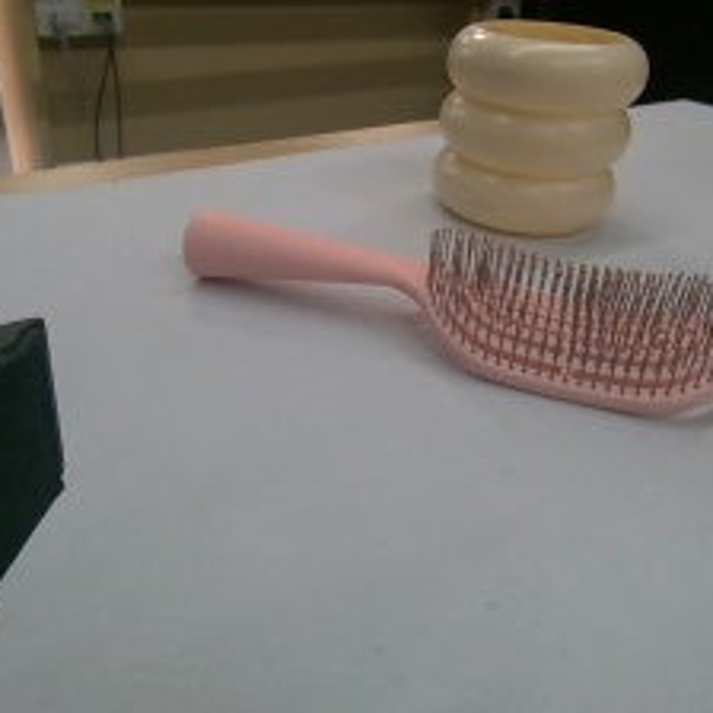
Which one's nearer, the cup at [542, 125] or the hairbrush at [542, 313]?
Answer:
the hairbrush
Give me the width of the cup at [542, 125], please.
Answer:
100 mm
